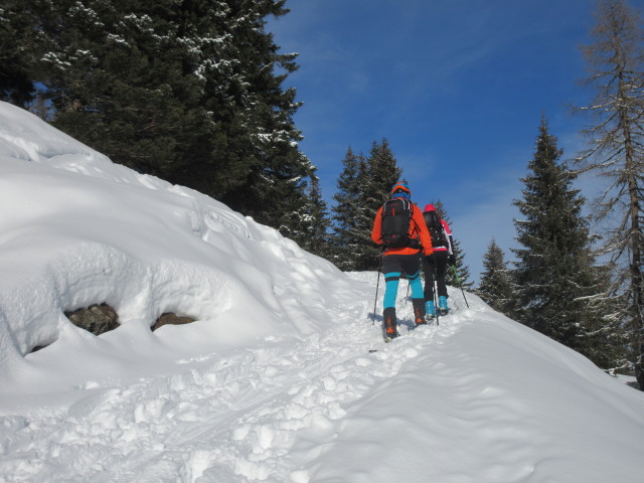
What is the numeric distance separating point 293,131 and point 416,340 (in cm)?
1417

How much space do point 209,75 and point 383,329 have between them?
12.7 metres

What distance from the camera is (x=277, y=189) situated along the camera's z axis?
17219 millimetres

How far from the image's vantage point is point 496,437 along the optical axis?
2.32m

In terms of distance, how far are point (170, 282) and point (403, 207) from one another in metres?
3.64

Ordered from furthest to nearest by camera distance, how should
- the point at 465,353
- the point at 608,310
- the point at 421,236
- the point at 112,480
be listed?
the point at 608,310, the point at 421,236, the point at 465,353, the point at 112,480

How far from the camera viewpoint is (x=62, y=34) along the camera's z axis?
36.3 ft

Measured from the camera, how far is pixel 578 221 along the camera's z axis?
19.3 m

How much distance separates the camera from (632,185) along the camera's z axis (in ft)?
37.3

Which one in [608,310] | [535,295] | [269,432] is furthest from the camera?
[535,295]

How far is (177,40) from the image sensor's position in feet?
43.2

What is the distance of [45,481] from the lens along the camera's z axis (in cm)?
223

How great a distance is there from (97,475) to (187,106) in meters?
13.1

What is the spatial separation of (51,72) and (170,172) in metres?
4.69

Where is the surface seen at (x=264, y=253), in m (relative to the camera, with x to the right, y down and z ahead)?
(-1.48, 0.30, 9.70)

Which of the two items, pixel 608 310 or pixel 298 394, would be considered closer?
pixel 298 394

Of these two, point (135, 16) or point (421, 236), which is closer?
point (421, 236)

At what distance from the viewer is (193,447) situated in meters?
2.64

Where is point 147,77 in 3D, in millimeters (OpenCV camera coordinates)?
(-5440, -5095, 11828)

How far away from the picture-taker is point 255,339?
5.57 m

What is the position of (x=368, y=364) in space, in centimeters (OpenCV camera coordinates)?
(52, 137, 421)

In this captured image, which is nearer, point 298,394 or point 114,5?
point 298,394

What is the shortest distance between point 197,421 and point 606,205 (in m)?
13.2
